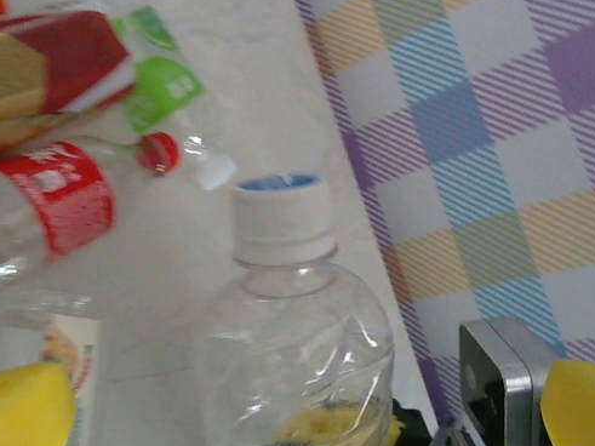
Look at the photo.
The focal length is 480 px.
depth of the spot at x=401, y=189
I'd estimate 675 mm.
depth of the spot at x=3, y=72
I'd estimate 236 mm.
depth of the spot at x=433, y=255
I'd estimate 665 mm.
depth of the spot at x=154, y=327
I'd estimate 340 mm.
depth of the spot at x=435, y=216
I'd estimate 654 mm.
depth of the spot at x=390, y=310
I'd estimate 610 mm.
